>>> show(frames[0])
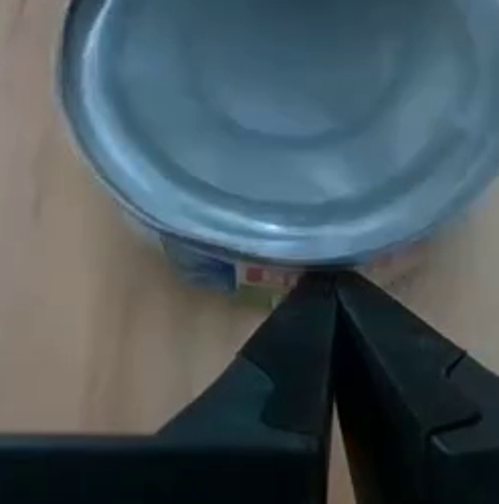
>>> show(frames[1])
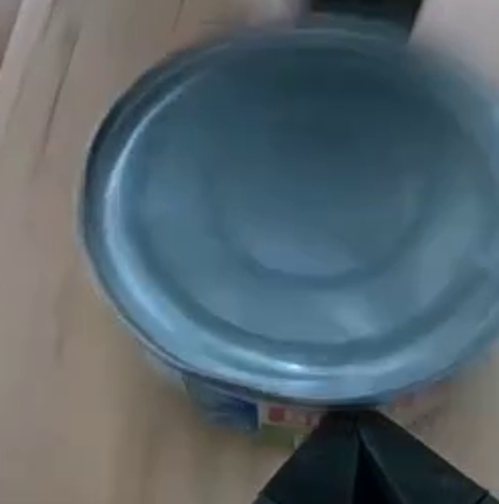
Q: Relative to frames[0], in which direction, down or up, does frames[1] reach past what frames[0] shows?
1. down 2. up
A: 2
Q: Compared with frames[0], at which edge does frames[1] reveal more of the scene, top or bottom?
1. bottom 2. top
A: 2
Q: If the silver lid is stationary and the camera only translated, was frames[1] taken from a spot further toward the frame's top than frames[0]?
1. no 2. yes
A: 2
